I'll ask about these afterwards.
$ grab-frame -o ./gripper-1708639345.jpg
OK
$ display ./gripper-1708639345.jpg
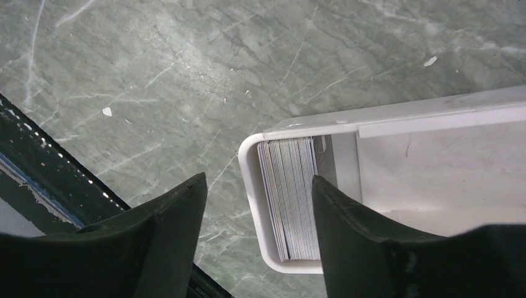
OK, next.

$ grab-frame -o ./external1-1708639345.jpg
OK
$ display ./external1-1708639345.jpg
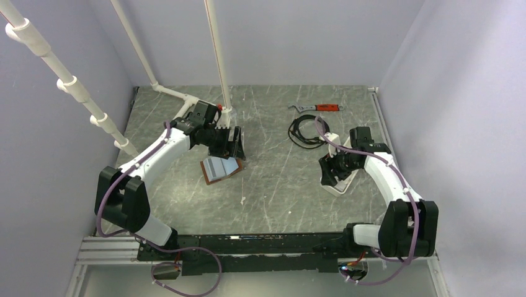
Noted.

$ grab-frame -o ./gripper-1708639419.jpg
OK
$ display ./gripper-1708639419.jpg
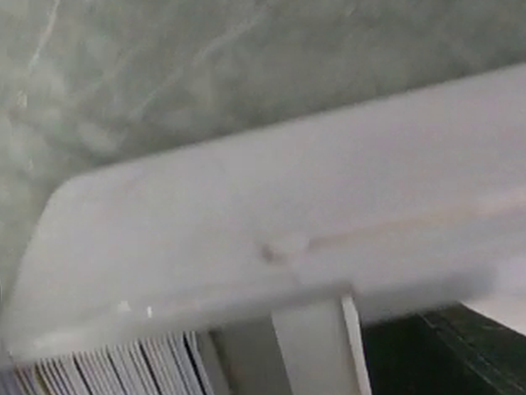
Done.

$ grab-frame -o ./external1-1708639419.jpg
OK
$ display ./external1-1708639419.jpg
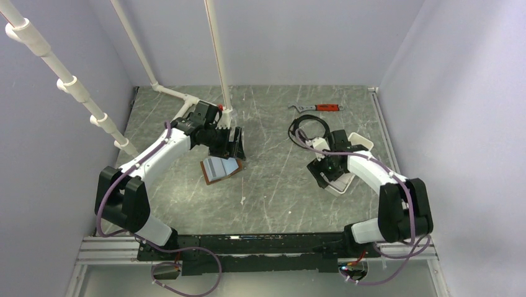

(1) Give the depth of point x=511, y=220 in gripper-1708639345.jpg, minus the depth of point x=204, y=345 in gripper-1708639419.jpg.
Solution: 76 mm.
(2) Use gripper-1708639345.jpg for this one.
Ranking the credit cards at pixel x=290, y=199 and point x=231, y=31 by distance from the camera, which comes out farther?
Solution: Point x=231, y=31.
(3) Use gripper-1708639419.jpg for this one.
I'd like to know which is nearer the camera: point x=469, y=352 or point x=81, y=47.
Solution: Point x=469, y=352.
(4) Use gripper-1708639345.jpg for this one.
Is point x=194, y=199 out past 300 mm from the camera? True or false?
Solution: False.
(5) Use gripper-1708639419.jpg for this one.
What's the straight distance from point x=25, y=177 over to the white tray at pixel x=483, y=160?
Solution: 95 mm.
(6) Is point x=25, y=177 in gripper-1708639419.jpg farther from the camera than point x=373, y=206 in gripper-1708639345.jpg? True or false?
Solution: False.
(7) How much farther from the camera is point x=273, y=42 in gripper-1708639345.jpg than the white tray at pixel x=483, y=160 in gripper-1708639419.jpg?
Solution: 67 mm.
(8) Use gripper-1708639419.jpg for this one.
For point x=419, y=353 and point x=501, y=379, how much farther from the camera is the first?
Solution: 23 mm.
